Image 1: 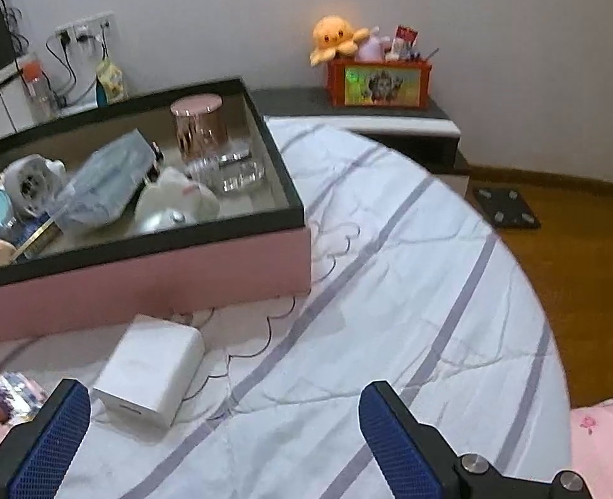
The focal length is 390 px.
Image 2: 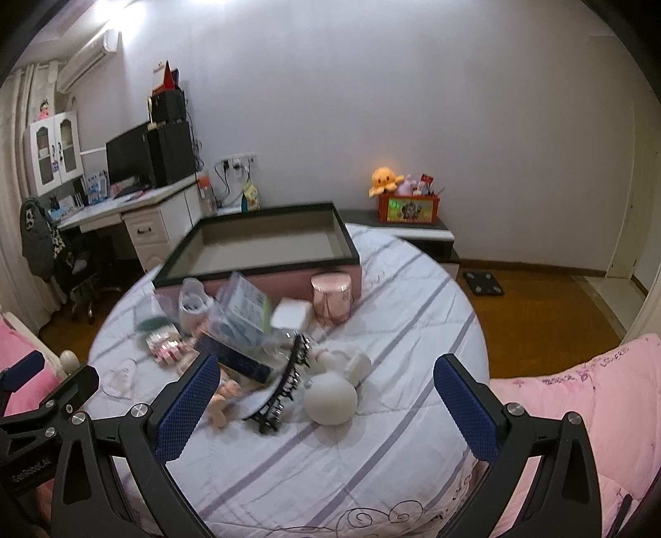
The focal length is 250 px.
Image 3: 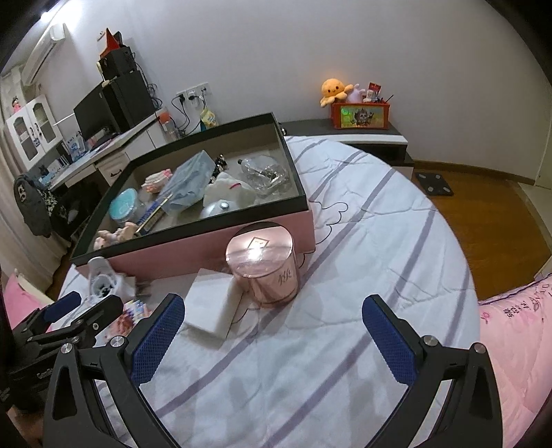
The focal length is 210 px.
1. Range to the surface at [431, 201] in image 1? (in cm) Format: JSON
{"result_cm": 29}
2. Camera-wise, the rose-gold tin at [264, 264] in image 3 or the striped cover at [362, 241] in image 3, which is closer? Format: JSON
{"result": "rose-gold tin"}
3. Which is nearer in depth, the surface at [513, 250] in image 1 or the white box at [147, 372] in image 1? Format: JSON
{"result": "white box at [147, 372] in image 1"}
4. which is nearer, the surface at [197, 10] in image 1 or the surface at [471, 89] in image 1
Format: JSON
{"result": "surface at [197, 10] in image 1"}
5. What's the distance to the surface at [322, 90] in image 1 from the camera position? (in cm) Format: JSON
{"result_cm": 133}
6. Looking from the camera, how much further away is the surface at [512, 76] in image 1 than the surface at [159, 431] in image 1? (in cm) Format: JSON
{"result_cm": 117}
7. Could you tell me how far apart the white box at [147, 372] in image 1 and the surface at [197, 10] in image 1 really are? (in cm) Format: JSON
{"result_cm": 134}
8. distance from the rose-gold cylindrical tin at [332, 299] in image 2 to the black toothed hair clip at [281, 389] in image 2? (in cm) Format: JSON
{"result_cm": 12}
